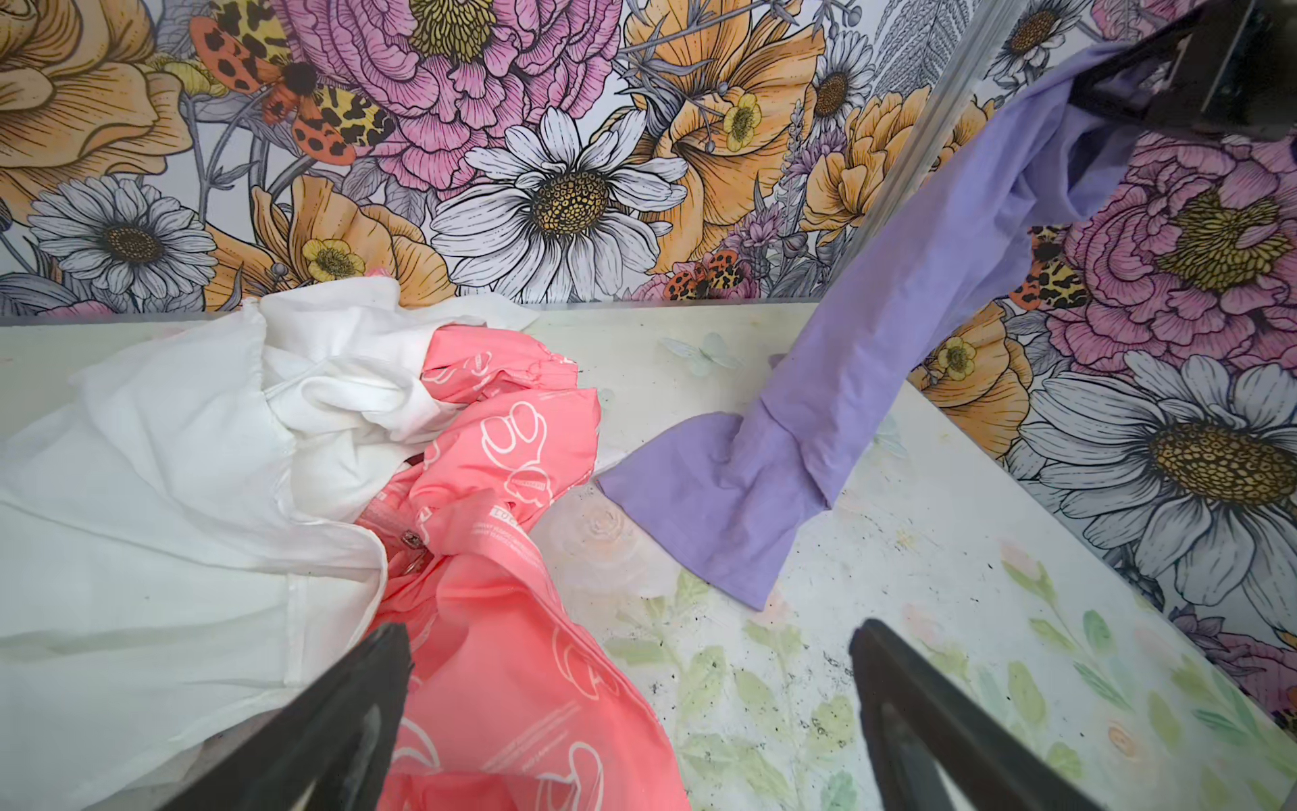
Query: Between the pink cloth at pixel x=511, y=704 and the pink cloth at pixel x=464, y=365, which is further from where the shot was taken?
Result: pink cloth at pixel x=464, y=365
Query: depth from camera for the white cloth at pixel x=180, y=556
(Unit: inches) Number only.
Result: 8.6
